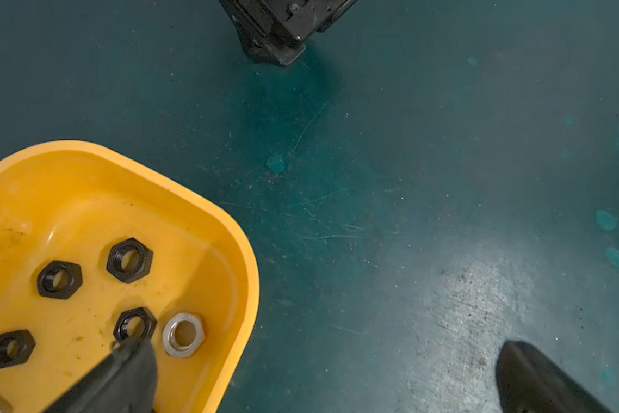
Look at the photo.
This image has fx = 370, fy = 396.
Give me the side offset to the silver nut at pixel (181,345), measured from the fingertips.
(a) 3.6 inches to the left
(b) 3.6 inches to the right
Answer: a
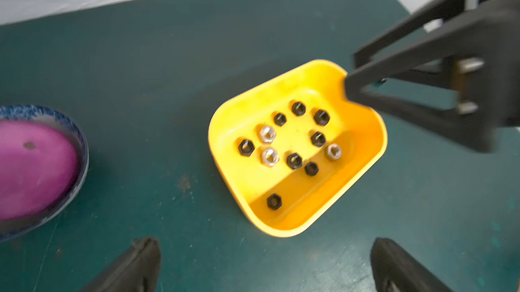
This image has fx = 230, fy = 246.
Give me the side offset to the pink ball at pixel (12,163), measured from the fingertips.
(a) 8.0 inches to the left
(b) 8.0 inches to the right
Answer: a
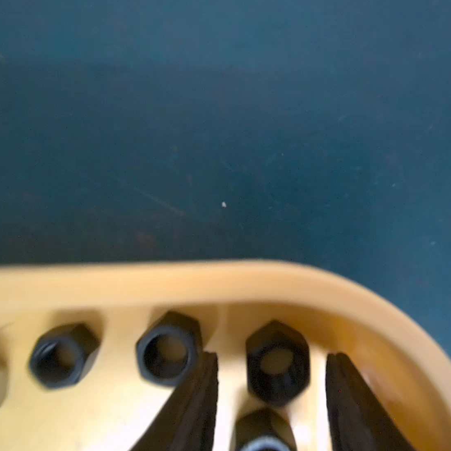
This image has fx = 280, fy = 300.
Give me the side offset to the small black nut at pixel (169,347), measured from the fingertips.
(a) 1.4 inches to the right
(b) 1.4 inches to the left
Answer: b
